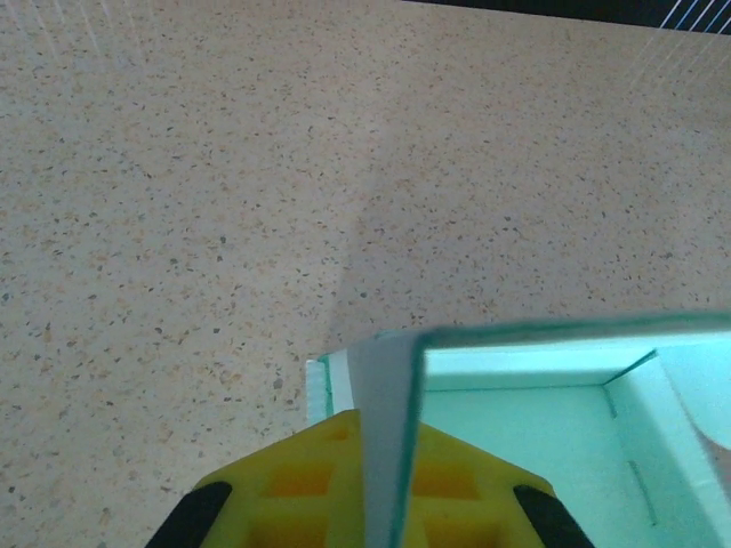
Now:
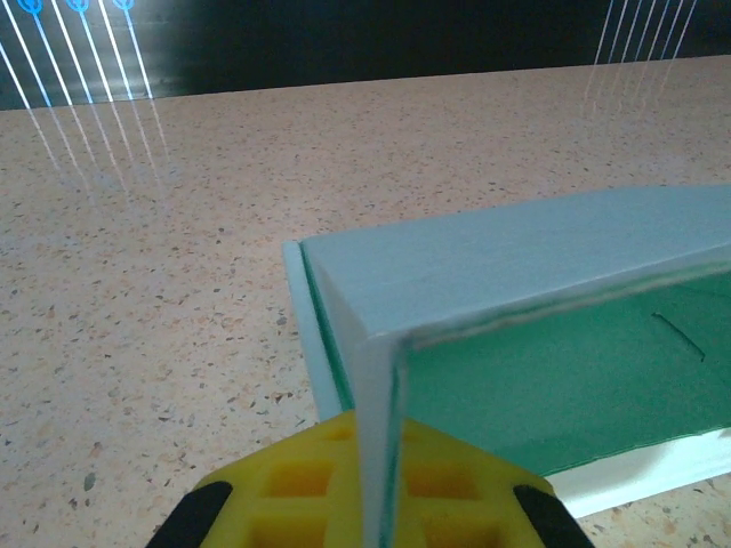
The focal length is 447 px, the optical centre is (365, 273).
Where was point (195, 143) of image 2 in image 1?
[196, 79]
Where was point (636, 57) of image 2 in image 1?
[709, 27]
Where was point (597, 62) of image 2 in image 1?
[664, 25]
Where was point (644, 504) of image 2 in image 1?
out of view
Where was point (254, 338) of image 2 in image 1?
[250, 402]
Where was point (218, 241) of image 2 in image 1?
[219, 257]
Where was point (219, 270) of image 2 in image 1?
[220, 300]
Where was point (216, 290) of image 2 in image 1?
[216, 330]
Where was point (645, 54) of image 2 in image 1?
[720, 24]
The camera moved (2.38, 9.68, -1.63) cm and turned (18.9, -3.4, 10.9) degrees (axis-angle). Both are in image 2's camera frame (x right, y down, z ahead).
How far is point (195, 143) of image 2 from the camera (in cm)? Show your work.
Same point in image 1: (196, 79)
Lens distortion: small
Corrected for the turn = (196, 79) rotated by (-18.9, 3.4, -10.9) degrees = (219, 268)
Shift in y = 268 - 143 = 125 px
Pixels from centre = 268 - 273 = -5 px
Depth = (focal length × move down - pixels from centre × move ahead) / shift = (447 × 9.68 - (-5) × (-1.63)) / 125 = (4326.96 - 8.15) / 125 = 4318.81 / 125 = 34.6 cm
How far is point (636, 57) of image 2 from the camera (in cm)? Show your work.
Same point in image 1: (709, 27)
Lens distortion: small
Corrected for the turn = (709, 27) rotated by (-18.9, 3.4, -10.9) degrees = (667, 133)
Shift in y = 133 - 57 = 76 px
Pixels from centre = 133 - 273 = -140 px
Depth = (focal length × move down - pixels from centre × move ahead) / shift = (447 × 9.68 - (-140) × (-1.63)) / 76 = (4326.96 - 228.2) / 76 = 4098.76 / 76 = 53.9 cm
